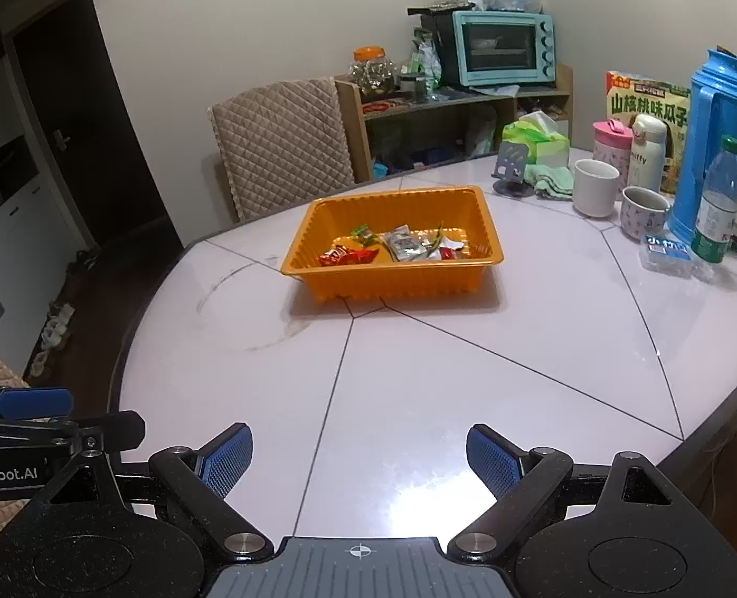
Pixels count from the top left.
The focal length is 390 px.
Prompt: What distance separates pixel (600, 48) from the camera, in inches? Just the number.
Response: 41.0

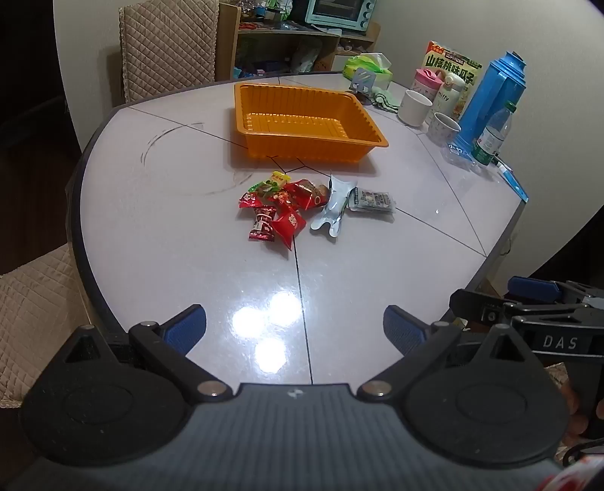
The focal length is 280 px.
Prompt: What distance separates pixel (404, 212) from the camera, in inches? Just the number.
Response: 19.0

